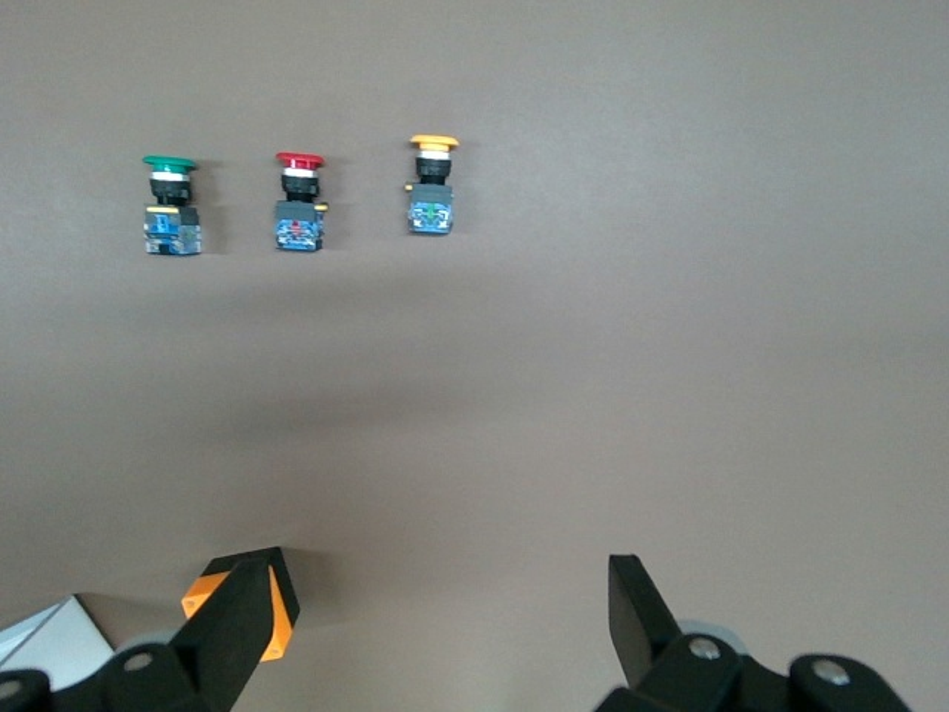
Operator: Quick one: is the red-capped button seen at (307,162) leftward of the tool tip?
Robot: Yes
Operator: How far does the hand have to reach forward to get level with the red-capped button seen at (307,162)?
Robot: Around 0.318 m
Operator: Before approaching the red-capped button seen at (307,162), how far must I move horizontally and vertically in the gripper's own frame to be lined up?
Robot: 0.123 m left, 0.181 m up
